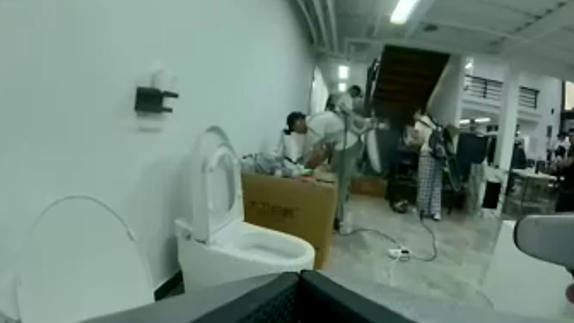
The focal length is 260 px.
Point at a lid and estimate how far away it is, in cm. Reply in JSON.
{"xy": [212, 166], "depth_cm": 116.5}
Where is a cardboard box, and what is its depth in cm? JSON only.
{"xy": [296, 207], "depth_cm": 175.2}
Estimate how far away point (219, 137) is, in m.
1.31
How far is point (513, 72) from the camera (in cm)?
361.8
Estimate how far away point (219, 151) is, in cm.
124.5
